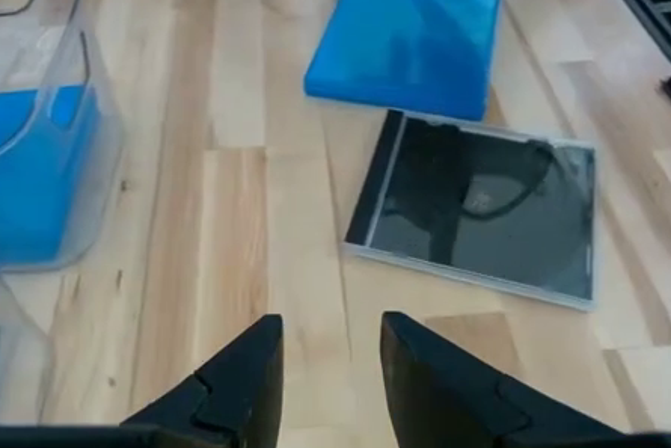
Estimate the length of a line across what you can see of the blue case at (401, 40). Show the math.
Physical size: about 14.2 cm
Edge pixels: (326, 31), (492, 51)
Size in pixels = sqrt((492 - 326)^2 + (51 - 31)^2) = 167 px
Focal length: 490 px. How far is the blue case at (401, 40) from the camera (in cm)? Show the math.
Depth = focal length * physical size / size in pixels = 490 * 14.2 / 167 = 41.7 cm
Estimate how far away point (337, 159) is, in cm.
36.0
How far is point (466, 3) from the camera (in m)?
0.444
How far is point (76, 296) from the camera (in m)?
0.307
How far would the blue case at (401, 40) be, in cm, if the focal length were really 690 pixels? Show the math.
Depth = focal length * physical size / size in pixels = 690 * 14.2 / 167 = 58.7 cm
